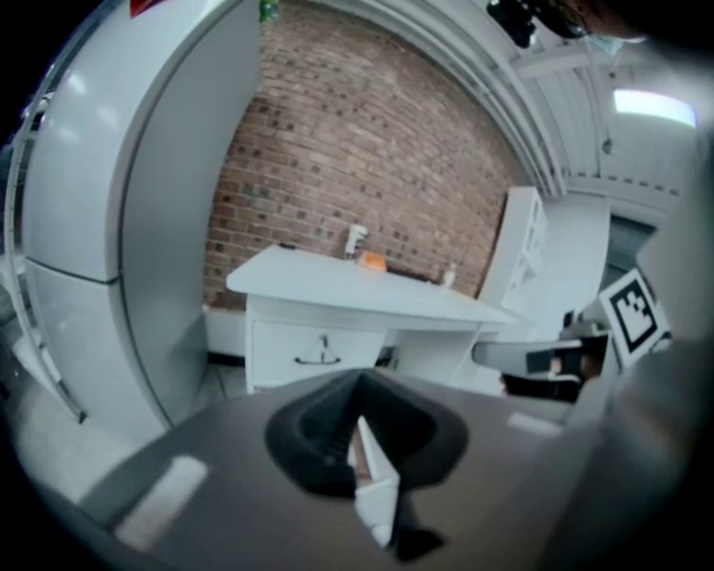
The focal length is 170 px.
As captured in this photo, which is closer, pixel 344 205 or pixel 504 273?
pixel 344 205

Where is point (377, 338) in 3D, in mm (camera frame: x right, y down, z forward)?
(51, 134, 419)

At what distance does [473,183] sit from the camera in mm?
1058

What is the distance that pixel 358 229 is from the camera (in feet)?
2.563

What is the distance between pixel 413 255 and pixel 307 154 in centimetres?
83.6

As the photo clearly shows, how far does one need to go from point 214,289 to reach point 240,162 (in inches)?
24.19

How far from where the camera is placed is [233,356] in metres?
0.774

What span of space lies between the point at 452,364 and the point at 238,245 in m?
1.166

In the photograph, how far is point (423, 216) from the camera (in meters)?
0.991

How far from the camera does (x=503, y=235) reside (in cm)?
129.0

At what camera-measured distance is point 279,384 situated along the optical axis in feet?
1.192

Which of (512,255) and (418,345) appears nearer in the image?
(418,345)

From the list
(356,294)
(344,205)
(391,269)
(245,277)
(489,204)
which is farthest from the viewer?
(489,204)

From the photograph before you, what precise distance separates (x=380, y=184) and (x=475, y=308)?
0.779 metres

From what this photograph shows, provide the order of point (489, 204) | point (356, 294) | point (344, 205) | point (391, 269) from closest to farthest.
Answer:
1. point (356, 294)
2. point (344, 205)
3. point (391, 269)
4. point (489, 204)

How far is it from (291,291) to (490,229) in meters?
1.796

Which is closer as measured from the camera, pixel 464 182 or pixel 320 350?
pixel 320 350

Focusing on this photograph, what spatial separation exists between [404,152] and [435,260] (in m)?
0.742

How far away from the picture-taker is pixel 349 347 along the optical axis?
0.397 meters

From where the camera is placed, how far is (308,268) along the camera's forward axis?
1.489 ft

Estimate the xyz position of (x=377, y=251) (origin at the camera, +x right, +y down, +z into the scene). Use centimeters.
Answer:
(11.6, -20.2, 95.4)

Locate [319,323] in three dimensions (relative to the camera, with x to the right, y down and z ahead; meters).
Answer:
(-0.080, 0.080, 0.346)

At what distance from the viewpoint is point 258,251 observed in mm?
721
